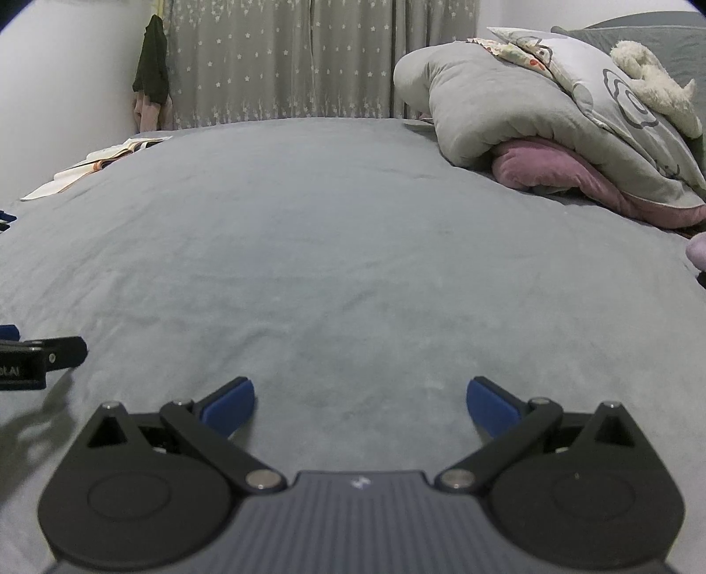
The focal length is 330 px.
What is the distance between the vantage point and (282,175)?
0.441 metres

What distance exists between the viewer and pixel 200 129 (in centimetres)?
115.5

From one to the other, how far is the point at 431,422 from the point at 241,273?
0.551 feet

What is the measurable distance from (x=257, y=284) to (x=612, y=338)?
0.807 feet

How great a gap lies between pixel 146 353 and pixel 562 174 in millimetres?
533

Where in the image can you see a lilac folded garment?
[698, 255]

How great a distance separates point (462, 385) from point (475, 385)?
0.075 ft

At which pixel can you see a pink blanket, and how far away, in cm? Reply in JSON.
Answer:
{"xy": [556, 172], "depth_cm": 39.6}

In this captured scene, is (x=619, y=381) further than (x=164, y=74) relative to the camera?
No

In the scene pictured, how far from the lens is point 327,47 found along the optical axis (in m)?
1.758

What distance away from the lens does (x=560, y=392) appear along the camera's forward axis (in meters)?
0.142

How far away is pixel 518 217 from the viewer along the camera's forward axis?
1.102 feet

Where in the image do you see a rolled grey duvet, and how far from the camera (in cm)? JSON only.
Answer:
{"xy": [499, 102], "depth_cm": 42.0}

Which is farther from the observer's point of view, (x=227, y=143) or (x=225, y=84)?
(x=225, y=84)

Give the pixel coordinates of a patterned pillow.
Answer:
[618, 84]

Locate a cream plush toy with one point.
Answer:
[653, 84]

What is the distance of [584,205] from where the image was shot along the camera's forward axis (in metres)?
0.410

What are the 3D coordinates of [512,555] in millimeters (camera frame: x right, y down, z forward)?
(22, 37, 33)

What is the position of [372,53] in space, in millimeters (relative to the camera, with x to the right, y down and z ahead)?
(85, -1741, 1795)

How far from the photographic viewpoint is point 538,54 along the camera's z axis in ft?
1.548

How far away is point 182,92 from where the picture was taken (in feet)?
6.069

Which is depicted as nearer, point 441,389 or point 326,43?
point 441,389
